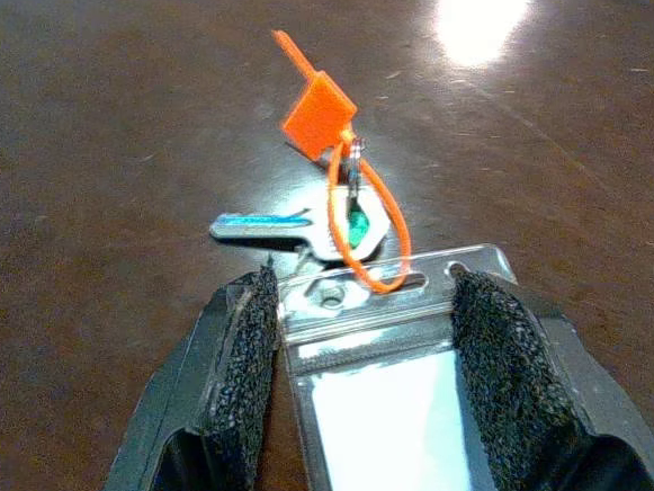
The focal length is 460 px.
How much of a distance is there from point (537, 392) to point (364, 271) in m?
0.051

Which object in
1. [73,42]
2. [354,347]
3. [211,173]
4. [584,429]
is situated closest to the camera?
[584,429]

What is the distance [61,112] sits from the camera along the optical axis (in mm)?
141

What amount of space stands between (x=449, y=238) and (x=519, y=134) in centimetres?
4.4

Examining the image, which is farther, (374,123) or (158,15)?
(158,15)

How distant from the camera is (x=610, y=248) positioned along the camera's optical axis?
0.122 meters

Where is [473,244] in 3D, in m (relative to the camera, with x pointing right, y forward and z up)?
(0.039, 0.122, 0.000)

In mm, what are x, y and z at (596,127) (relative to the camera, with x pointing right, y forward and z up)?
(84, 140, 37)

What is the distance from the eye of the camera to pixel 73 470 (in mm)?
98

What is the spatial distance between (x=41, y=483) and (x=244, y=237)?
0.225 feet

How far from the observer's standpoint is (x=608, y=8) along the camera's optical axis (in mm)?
165

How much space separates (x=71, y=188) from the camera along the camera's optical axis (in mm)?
129

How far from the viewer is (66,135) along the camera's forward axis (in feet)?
0.448

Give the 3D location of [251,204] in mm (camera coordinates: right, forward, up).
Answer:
(-21, 126, 11)

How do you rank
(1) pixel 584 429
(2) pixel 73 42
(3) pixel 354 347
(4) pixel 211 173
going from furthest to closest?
(2) pixel 73 42, (4) pixel 211 173, (3) pixel 354 347, (1) pixel 584 429

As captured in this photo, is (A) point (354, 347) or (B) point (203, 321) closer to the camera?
(B) point (203, 321)

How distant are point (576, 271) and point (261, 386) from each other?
0.086 metres

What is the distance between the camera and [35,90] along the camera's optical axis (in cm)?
14.5

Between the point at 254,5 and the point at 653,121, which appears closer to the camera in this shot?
the point at 653,121

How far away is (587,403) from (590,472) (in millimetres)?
10

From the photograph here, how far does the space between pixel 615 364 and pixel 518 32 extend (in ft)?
0.376

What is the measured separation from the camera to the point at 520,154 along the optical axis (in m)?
0.135

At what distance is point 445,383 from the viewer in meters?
0.105
